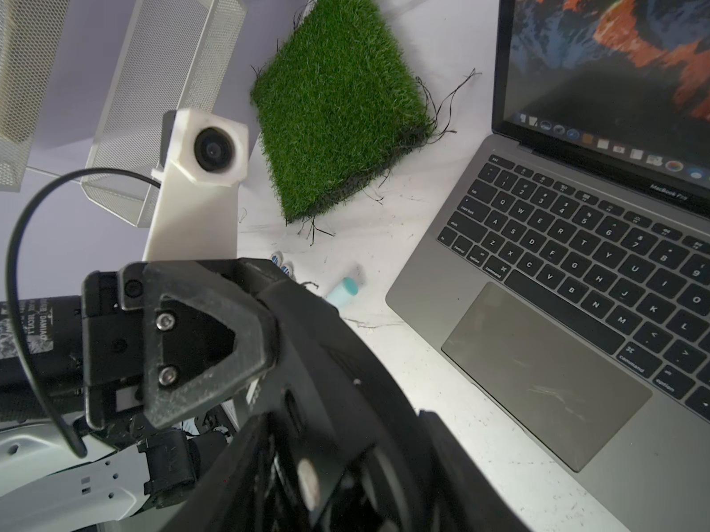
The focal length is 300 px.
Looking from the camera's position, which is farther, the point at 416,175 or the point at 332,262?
the point at 332,262

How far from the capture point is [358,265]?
16.26 inches

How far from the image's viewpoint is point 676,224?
9.56 inches

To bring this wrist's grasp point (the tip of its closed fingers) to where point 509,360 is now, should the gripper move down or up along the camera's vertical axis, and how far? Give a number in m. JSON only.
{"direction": "down", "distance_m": 0.035}

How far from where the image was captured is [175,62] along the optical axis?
1.416 ft

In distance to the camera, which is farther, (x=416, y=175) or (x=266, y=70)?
(x=266, y=70)

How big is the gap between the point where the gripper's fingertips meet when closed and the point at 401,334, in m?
0.277

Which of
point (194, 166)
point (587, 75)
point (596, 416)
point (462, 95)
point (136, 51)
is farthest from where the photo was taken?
point (136, 51)

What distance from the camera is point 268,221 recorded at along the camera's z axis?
0.533 metres

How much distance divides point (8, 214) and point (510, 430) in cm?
69.6

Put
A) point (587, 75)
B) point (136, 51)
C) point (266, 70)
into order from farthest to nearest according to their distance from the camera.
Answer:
point (266, 70) > point (136, 51) > point (587, 75)

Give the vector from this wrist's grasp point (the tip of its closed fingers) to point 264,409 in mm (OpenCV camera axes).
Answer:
(-25, -5, 0)

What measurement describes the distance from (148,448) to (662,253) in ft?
1.925

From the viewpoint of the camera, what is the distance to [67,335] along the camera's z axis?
169mm

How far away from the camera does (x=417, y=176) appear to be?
0.379m

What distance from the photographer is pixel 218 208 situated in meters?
0.163

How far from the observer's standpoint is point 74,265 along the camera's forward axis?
0.490m

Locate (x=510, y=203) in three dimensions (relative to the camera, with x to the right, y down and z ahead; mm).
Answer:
(156, -59, 309)

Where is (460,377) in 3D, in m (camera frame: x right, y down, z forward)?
(0.110, 0.109, 0.323)

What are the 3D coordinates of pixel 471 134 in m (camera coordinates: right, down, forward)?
(0.133, -0.141, 0.347)

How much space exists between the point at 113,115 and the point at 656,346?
0.681m

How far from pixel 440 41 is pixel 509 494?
47.6cm

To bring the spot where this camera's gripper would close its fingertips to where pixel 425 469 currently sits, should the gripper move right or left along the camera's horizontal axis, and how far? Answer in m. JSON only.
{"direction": "right", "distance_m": 0.021}

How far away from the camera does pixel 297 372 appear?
8.2 centimetres

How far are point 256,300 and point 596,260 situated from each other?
0.291m

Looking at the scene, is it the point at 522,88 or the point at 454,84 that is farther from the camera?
the point at 454,84

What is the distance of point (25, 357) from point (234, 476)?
5.31 inches
